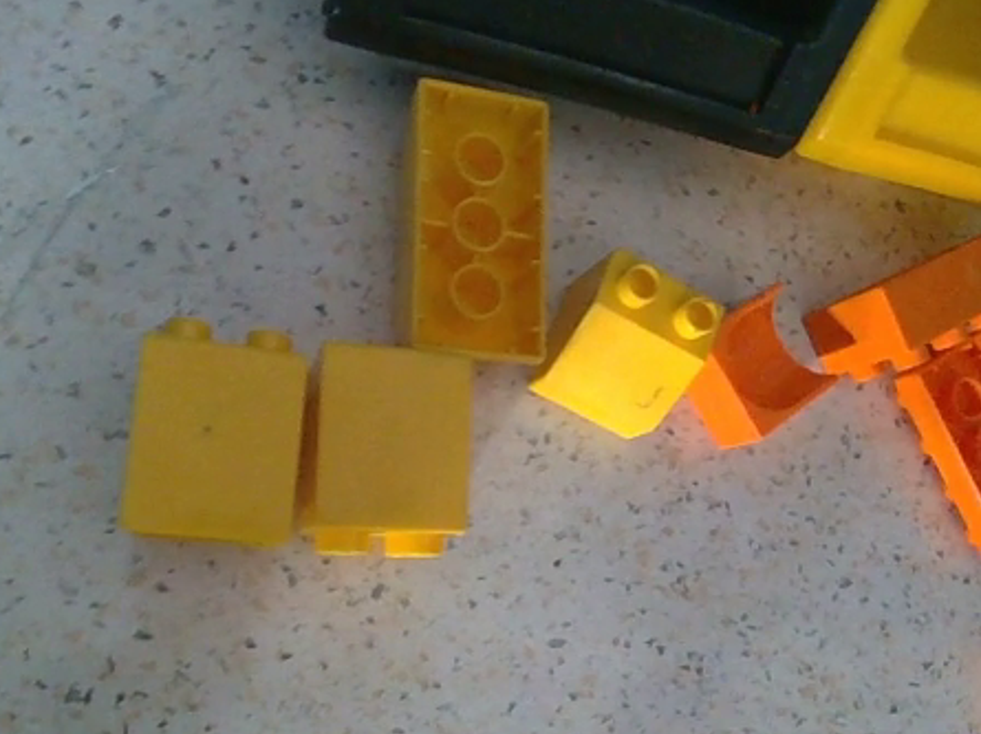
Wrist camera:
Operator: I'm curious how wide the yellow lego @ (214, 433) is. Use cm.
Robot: 3 cm
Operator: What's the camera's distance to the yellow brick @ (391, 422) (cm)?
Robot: 18 cm
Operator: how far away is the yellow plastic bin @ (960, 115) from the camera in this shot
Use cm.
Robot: 22 cm
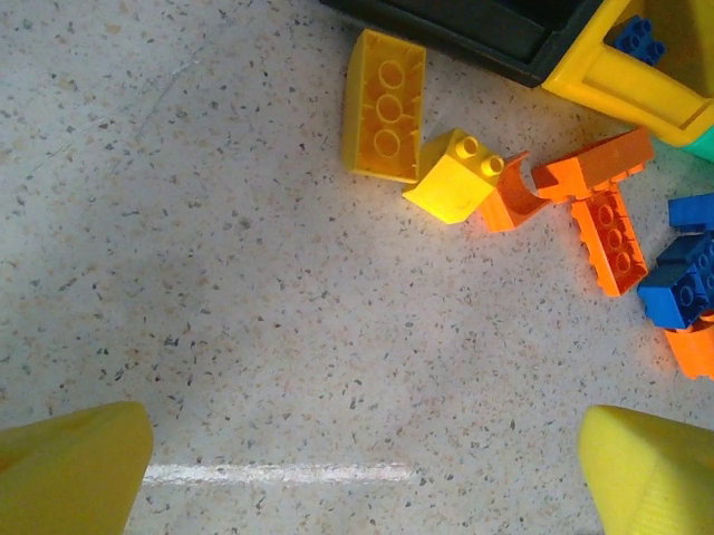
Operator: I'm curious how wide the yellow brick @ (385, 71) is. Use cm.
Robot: 3 cm
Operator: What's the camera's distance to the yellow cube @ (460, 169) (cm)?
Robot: 20 cm
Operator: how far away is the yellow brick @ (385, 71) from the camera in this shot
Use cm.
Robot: 20 cm
